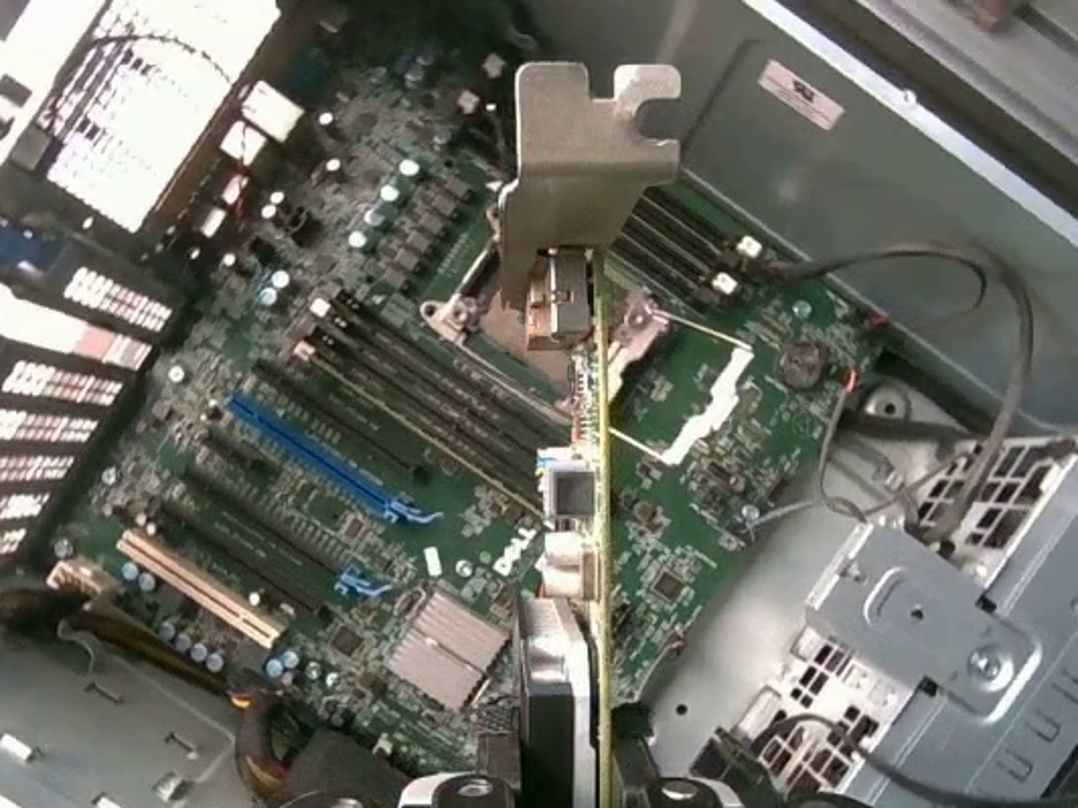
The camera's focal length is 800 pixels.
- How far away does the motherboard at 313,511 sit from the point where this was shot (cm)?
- 38.3 centimetres
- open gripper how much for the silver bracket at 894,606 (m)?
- 0.049 metres
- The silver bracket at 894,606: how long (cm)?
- 9.3 centimetres
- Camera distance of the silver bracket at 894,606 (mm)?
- 310 millimetres
